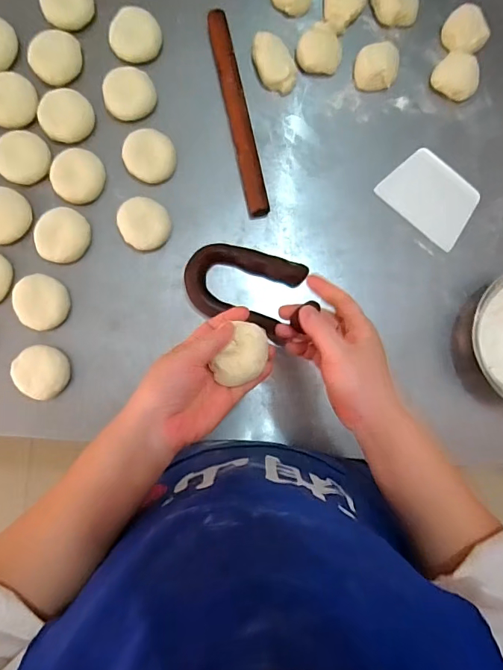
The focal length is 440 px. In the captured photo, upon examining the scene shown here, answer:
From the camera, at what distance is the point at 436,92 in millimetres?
622

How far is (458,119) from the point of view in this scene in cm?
62.4

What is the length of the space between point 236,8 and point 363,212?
1.068ft

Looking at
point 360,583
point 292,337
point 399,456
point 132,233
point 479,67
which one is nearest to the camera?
point 360,583

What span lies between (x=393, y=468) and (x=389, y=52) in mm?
537

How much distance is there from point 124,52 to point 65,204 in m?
0.215

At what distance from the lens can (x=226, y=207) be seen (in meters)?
0.594

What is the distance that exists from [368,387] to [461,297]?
317 millimetres

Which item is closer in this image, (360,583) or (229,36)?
(360,583)

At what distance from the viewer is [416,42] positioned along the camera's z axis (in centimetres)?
62.7

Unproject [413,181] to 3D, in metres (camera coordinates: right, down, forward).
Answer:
(0.223, -0.212, 0.607)

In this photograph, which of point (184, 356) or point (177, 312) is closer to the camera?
point (184, 356)

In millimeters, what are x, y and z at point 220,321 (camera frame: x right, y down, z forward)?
(-30, -13, 420)

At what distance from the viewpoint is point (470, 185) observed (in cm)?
60.9

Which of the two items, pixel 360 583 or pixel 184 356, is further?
pixel 184 356

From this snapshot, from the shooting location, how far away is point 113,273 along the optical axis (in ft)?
1.889

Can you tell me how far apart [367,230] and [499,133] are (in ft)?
0.786

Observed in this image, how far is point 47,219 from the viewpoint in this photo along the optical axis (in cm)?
54.1

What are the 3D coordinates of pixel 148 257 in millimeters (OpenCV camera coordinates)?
(-135, -102, 579)

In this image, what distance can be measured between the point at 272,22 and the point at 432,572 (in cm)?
69.1

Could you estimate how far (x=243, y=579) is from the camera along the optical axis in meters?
0.198

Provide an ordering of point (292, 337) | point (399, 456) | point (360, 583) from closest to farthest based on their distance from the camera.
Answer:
1. point (360, 583)
2. point (399, 456)
3. point (292, 337)

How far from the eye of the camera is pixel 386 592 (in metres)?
0.207
